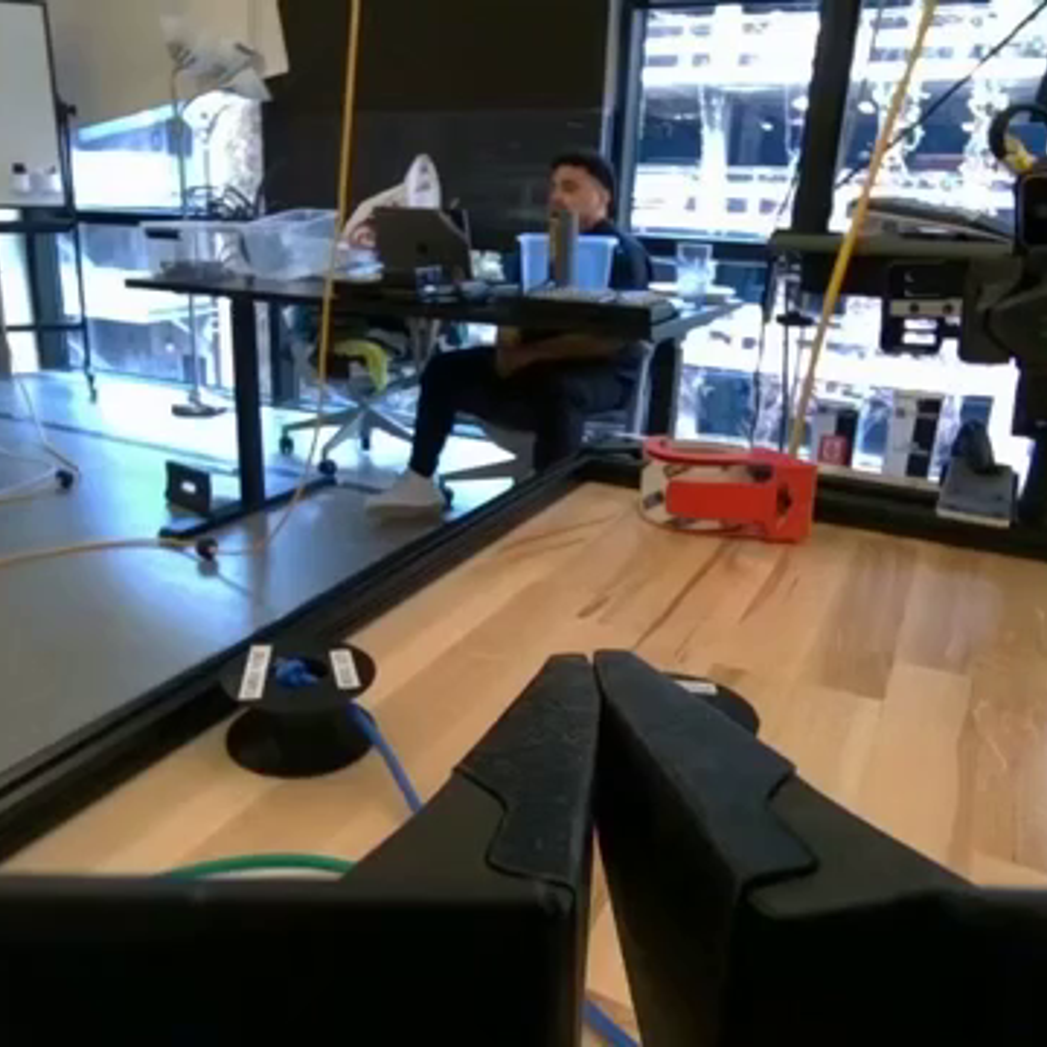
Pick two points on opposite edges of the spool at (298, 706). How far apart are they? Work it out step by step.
Actual size ~ 6.2 cm
Endpoints: (298, 644), (298, 777)
Size in the image = 777 - 644 = 133 px
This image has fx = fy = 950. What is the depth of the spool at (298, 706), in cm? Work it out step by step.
Distance = focal length * actual size / size in the image = 950 * 6.2 / 133 = 44.3 cm
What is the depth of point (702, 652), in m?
0.530
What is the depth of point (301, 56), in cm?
389.5
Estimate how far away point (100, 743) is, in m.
0.402
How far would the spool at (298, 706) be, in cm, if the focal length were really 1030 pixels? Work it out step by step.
Distance = focal length * actual size / size in the image = 1030 * 6.2 / 133 = 48.0 cm
